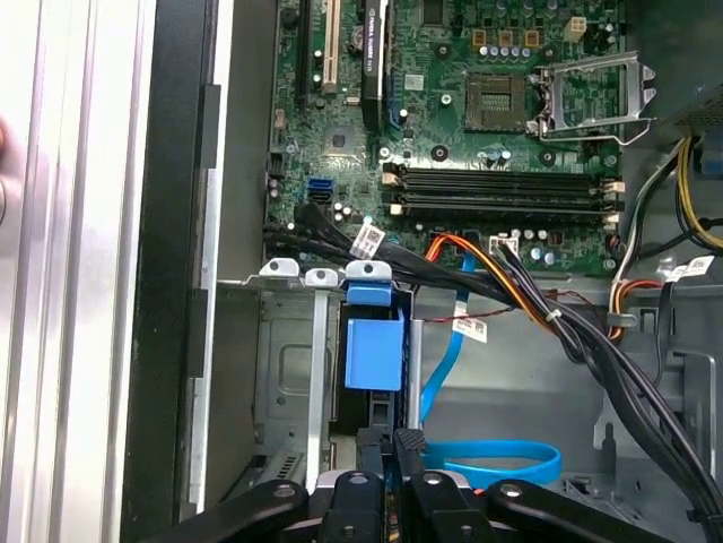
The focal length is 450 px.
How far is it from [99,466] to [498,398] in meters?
0.300

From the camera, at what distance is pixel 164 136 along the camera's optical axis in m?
0.159

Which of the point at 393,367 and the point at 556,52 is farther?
the point at 556,52

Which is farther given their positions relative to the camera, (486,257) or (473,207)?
(473,207)

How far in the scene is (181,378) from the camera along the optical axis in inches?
6.17

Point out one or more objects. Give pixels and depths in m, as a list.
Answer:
- disk (373, 352): 0.169 m

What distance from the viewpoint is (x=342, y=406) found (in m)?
0.174

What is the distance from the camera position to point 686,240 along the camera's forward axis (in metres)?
0.312

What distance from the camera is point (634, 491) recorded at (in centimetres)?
28.2

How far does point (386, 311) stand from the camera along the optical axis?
0.173m

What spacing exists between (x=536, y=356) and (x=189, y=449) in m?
0.249

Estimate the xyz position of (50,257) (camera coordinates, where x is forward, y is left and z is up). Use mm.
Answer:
(342, 238, 15)

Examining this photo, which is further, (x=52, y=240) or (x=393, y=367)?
(x=52, y=240)

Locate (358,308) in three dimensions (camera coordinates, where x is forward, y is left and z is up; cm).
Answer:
(17.3, 0.0, -1.2)

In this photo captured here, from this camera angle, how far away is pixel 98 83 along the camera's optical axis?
0.349 metres

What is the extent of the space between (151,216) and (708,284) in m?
0.259

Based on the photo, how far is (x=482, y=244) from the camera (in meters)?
0.303

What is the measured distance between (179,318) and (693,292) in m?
0.244
